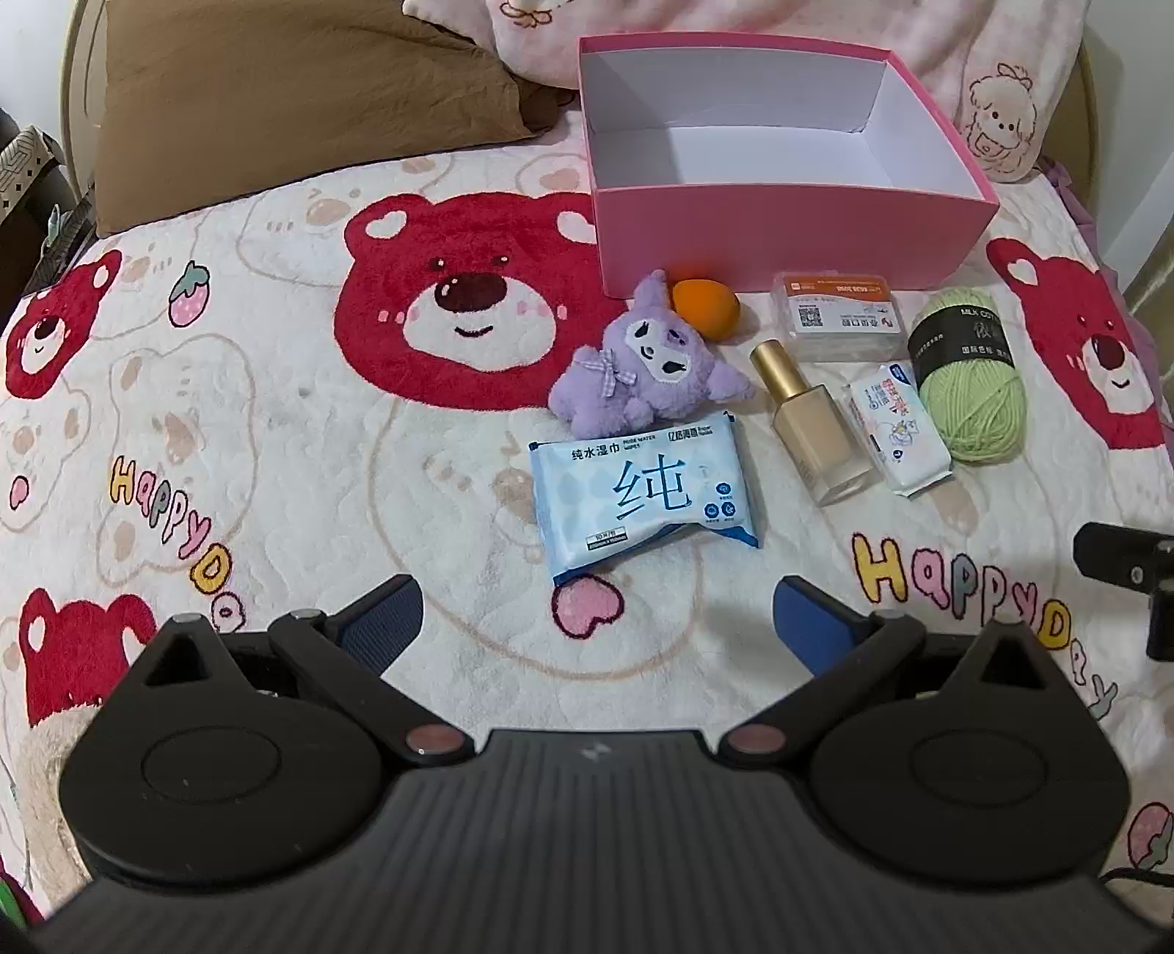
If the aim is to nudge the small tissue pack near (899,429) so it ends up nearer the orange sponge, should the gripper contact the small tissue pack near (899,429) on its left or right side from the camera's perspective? right
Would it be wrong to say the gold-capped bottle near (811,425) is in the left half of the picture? yes
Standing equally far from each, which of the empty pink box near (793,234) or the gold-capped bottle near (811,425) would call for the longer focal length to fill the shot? the gold-capped bottle
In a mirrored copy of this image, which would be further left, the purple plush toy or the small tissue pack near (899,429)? the small tissue pack
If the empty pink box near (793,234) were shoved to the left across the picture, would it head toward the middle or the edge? the middle
